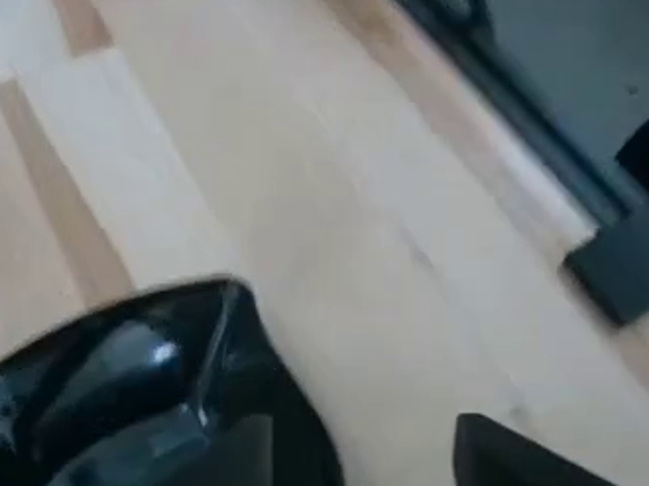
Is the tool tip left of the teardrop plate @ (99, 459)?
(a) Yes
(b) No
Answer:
b
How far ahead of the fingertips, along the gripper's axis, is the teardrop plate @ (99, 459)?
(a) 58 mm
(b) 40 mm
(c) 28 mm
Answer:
c
